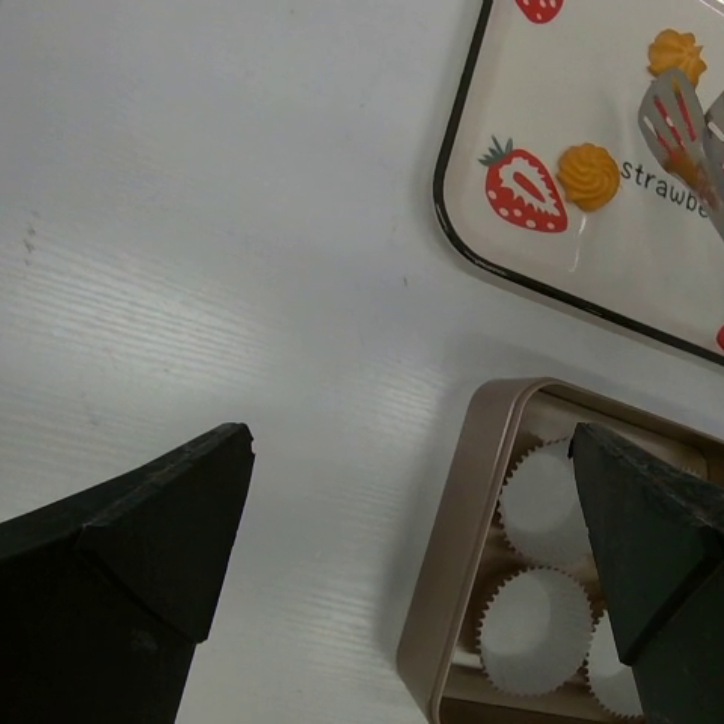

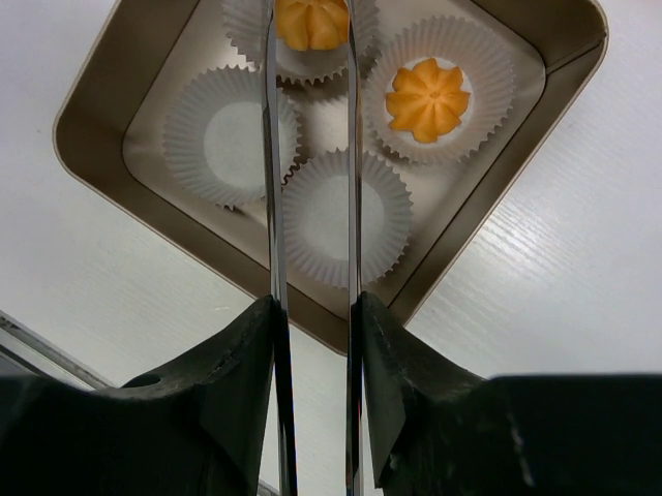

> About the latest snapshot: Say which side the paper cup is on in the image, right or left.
right
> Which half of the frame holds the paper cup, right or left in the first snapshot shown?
right
